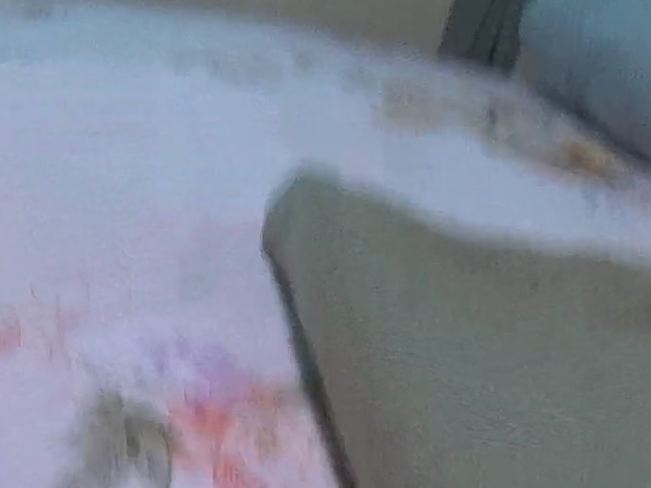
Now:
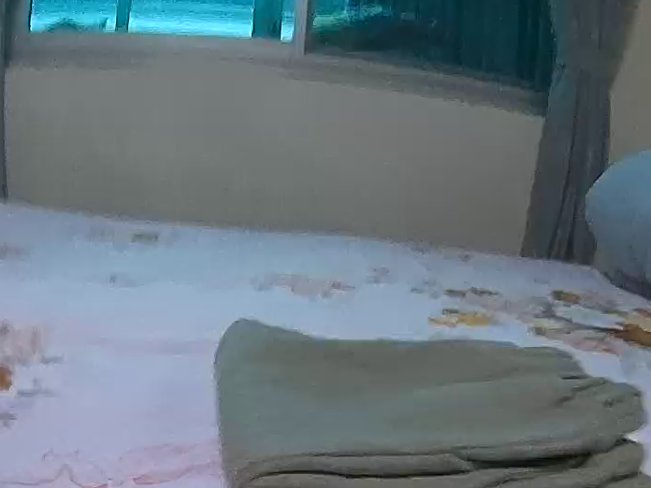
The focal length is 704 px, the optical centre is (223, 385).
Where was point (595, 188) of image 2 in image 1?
[534, 3]
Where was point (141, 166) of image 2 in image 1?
out of view
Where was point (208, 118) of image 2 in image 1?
out of view
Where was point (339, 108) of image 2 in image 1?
out of view
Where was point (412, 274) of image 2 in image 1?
[339, 66]
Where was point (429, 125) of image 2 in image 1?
out of view
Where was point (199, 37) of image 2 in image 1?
out of view
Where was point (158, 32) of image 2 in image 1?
out of view
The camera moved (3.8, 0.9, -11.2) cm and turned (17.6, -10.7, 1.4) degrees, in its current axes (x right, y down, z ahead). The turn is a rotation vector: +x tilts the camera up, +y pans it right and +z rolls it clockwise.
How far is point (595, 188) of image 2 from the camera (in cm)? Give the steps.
Match in image 1: (534, 3)
Lens distortion: too large to triangulate
Depth ≈ 137.5 cm
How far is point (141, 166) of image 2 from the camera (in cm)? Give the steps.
Match in image 1: out of view, so can't triangulate
Depth ≈ 186.0 cm
